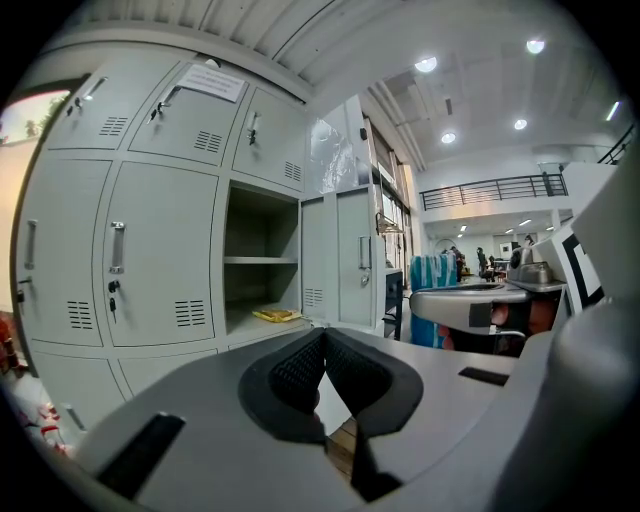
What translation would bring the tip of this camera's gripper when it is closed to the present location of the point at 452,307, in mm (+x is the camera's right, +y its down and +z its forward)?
(93, -13, -19)

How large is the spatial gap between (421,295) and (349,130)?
240.7 cm

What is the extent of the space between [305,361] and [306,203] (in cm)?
50.5

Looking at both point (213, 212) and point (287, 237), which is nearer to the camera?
point (213, 212)

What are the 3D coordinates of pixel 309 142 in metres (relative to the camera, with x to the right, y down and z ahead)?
(-0.050, -0.484, 0.557)

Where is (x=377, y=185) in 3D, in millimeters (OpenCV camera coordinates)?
(1135, -1413, 2784)

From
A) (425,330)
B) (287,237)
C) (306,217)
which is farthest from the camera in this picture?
(425,330)

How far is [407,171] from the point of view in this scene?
4.889m

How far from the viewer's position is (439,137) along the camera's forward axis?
11.940 ft

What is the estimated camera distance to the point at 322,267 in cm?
47.3

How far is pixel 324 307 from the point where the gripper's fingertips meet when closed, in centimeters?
37.1

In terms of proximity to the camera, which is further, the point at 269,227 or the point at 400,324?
the point at 400,324

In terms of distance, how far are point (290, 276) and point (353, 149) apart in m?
0.956

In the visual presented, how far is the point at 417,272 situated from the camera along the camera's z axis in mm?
1191

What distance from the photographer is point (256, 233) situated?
2.616 feet

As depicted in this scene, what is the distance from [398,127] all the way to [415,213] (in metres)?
2.865

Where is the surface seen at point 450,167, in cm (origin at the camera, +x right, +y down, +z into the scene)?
(516.9, -352.4, 442.0)

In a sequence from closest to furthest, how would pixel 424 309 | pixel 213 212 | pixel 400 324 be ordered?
1. pixel 424 309
2. pixel 213 212
3. pixel 400 324

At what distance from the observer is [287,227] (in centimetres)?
65.3

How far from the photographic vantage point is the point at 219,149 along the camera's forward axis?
0.319m

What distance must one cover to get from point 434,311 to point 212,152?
54.3 cm

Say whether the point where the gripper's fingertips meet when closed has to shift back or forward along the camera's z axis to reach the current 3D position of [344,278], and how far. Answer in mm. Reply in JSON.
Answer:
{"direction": "forward", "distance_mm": 329}

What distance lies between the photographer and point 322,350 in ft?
0.317

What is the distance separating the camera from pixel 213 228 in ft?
1.058

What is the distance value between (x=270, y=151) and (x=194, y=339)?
0.589 meters

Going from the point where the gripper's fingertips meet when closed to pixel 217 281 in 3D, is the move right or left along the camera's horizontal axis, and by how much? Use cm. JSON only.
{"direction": "left", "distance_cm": 26.3}
